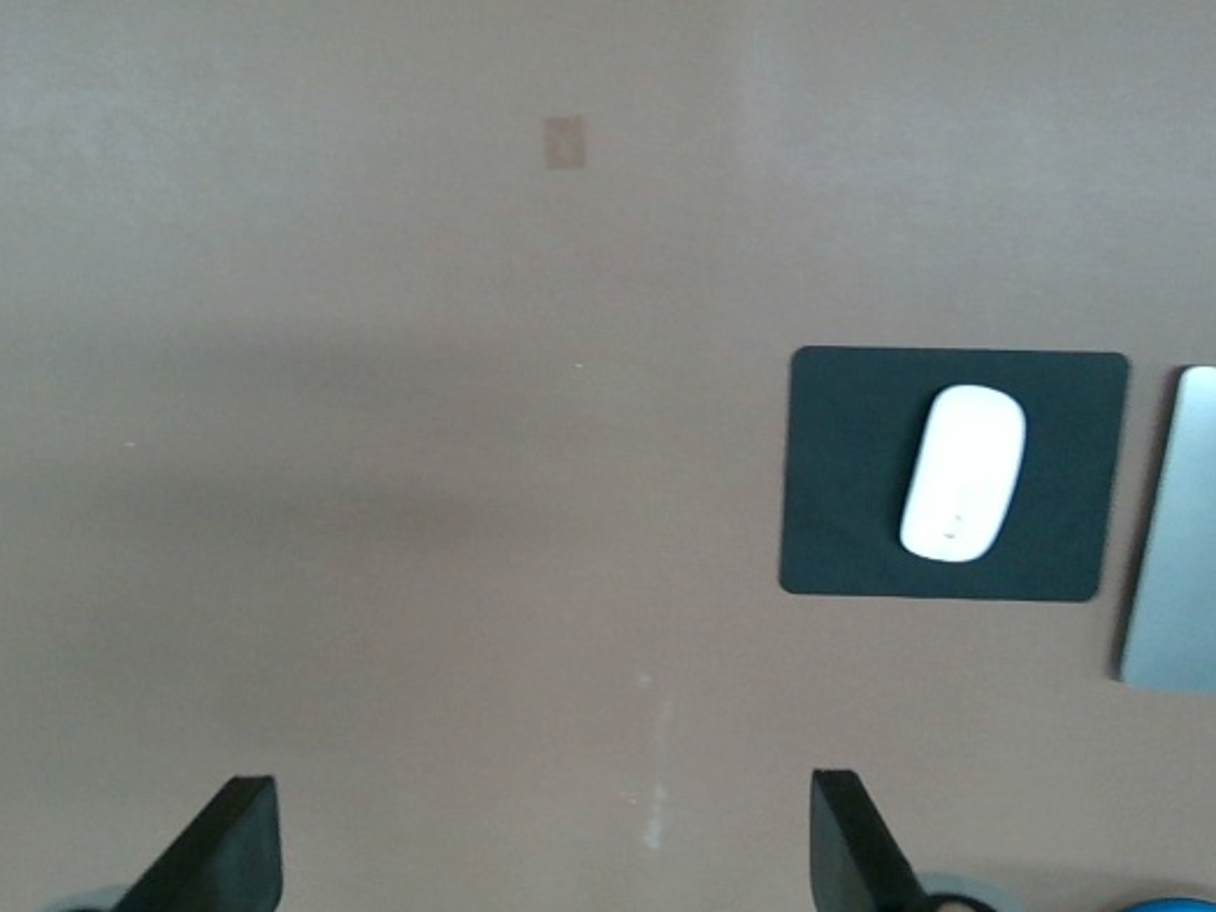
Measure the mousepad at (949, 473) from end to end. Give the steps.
Real span ≈ 20.5 cm
Endpoints: (785, 469), (1112, 477)
Span in pixels = √((1112 − 785)² + (477 − 469)²) = 327 px
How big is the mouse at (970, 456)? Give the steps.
Real span ≈ 11.1 cm
Endpoints: (944, 560), (987, 389)
Span in pixels = √((987 − 944)² + (560 − 389)²) = 176 px
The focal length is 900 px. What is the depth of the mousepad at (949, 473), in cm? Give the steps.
Distance from the camera = focal length × real span / span in pixels = 900 × 20.5 / 327 = 56.4 cm
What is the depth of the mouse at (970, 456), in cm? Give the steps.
Distance from the camera = focal length × real span / span in pixels = 900 × 11.1 / 176 = 56.8 cm
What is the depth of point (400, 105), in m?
0.533
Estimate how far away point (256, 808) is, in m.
0.140
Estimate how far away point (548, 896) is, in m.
0.661
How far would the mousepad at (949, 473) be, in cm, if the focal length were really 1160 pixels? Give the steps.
Distance from the camera = focal length × real span / span in pixels = 1160 × 20.5 / 327 = 72.7 cm
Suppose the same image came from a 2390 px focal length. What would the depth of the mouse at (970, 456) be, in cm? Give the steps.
Distance from the camera = focal length × real span / span in pixels = 2390 × 11.1 / 176 = 150.7 cm
